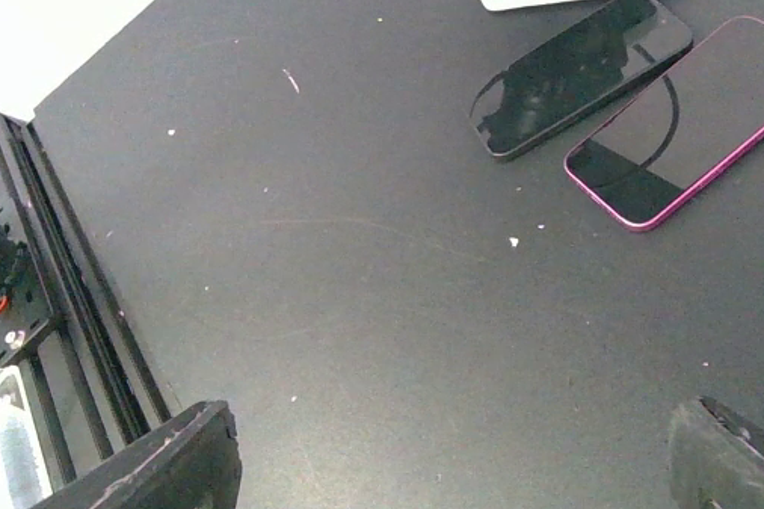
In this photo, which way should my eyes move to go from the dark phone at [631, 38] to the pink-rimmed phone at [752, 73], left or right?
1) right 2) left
1) right
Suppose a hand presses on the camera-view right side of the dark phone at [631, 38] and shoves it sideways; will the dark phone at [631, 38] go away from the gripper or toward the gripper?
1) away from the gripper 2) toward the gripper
2) toward the gripper
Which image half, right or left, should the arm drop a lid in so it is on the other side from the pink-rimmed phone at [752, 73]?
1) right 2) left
2) left
